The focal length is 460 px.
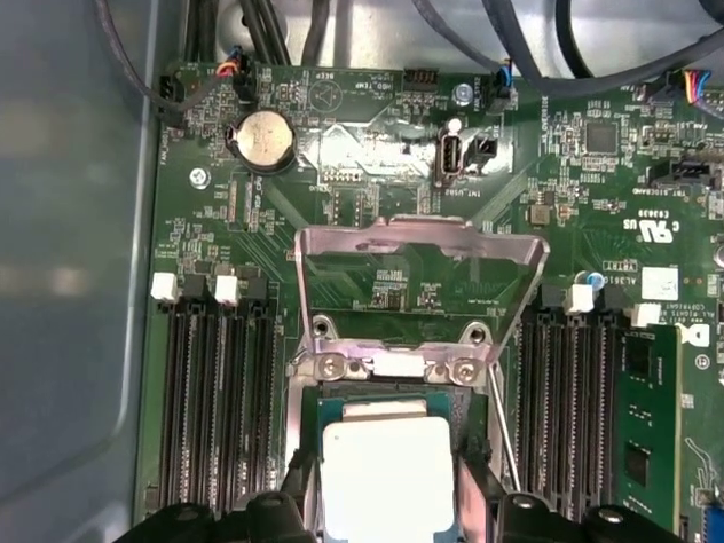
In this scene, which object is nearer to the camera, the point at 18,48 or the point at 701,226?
the point at 18,48

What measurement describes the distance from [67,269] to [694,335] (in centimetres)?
20.7

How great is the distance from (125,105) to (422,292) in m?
0.118

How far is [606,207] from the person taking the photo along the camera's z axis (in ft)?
0.544

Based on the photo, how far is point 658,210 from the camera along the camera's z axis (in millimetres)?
166

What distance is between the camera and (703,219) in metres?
0.166

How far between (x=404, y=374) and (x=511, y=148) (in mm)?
91

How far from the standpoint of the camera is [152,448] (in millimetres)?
157

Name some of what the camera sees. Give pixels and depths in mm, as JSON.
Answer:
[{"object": "green stick", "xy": [643, 425], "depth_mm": 142}, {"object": "raised metal load plate", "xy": [419, 253], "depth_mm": 164}, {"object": "cpu", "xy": [387, 470], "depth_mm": 142}]

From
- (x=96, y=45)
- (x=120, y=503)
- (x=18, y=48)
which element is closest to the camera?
(x=18, y=48)

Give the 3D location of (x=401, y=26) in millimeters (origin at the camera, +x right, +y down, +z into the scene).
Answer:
(16, -99, 184)

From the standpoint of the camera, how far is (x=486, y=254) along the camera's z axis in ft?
0.527

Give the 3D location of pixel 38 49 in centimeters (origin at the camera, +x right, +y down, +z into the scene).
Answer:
(-7.8, -5.4, 10.9)

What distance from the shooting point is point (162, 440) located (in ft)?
0.514

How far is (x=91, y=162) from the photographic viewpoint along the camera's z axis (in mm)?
131

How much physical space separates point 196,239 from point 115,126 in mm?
44

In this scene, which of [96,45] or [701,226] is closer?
[96,45]

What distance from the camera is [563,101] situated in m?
0.168
